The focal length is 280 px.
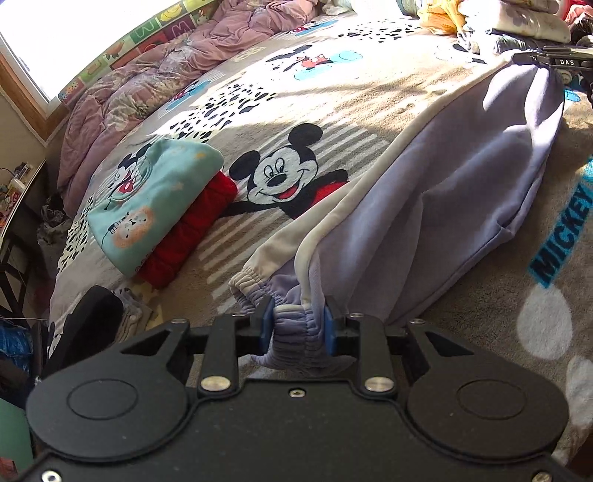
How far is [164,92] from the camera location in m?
1.006

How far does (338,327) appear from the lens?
101 millimetres

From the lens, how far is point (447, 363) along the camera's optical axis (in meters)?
0.063

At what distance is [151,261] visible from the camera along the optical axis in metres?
0.330

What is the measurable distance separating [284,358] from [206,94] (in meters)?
0.929

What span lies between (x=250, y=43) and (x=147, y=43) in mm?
627

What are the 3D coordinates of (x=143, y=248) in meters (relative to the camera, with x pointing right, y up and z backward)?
(-0.196, -0.012, -0.312)

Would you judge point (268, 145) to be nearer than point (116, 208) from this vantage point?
No

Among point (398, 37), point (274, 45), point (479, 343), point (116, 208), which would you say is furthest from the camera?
point (274, 45)

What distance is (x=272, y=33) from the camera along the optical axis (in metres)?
1.069

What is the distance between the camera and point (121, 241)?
305 mm

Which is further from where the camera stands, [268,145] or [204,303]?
[268,145]

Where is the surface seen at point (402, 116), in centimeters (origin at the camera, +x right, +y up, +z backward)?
(16.5, 19.4, -38.6)

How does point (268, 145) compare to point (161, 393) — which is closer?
point (161, 393)

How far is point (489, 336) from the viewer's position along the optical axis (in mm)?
181

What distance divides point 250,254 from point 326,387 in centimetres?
28.3

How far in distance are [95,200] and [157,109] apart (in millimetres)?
530

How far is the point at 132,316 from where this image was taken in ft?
1.055

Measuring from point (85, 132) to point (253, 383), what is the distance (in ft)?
4.917

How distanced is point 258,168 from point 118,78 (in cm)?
123.8

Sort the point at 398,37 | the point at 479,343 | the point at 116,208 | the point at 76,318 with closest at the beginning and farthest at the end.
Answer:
the point at 479,343
the point at 76,318
the point at 116,208
the point at 398,37

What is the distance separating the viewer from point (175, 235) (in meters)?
0.349

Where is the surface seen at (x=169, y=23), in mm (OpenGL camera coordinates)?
(-714, 1194, -1058)
